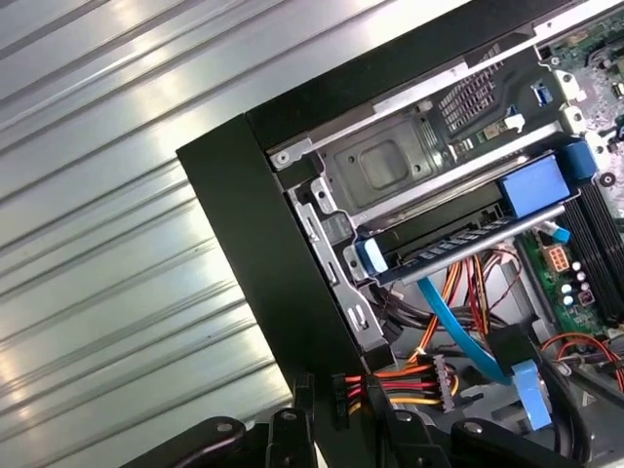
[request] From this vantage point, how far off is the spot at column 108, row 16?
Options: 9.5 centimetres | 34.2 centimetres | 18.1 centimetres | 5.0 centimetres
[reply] 34.2 centimetres
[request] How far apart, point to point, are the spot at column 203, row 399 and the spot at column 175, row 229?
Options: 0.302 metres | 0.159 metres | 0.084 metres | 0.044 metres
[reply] 0.159 metres
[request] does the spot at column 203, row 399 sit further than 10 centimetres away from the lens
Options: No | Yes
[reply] Yes
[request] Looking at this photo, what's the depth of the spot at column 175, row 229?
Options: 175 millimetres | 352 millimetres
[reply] 352 millimetres
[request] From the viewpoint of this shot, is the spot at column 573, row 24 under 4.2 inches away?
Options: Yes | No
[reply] No
